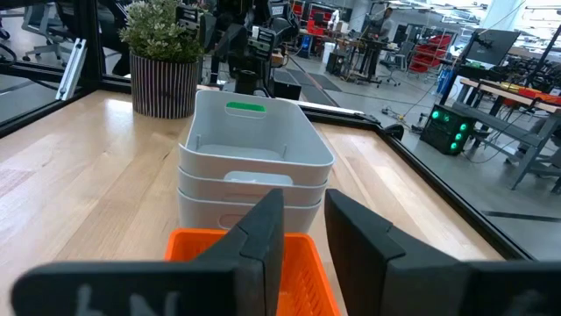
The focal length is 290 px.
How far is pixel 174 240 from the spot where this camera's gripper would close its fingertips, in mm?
147

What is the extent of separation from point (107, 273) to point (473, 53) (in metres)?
4.51

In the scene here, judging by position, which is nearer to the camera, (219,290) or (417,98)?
(219,290)

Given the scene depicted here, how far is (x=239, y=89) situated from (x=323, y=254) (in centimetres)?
50.7

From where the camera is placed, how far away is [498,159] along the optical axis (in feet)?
13.16

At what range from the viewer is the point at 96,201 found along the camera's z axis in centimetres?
33.4

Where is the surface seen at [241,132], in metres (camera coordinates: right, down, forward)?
(-0.065, -0.040, 0.478)

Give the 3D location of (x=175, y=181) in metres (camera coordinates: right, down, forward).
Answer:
(-0.150, 0.036, 0.406)

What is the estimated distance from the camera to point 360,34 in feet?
15.83

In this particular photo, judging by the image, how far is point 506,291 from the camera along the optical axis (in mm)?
33

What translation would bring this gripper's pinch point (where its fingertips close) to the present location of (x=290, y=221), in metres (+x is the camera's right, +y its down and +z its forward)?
(0.001, 0.049, 0.184)

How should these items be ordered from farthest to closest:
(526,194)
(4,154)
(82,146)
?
(526,194) > (82,146) > (4,154)

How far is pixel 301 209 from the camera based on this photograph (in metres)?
0.28

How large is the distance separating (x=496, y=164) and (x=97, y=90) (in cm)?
459.6

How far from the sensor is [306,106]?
33.43 inches

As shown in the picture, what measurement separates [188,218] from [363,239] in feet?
0.76

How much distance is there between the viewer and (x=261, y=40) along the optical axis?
0.53 m

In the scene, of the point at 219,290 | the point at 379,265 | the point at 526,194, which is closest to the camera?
the point at 219,290

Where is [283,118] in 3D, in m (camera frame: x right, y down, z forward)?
(0.007, -0.063, 0.468)

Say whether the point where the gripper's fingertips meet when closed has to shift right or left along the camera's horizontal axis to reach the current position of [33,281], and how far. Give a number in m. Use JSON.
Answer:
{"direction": "left", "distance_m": 0.040}

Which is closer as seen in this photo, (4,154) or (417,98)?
(4,154)

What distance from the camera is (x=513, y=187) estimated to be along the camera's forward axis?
318.6 cm

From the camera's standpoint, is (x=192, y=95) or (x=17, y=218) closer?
(x=17, y=218)

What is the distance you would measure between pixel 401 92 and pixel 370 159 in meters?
5.04

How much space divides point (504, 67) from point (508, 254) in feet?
13.29

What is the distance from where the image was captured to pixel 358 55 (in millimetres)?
5005

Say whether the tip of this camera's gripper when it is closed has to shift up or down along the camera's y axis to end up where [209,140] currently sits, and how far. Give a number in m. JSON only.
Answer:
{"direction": "up", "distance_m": 0.047}
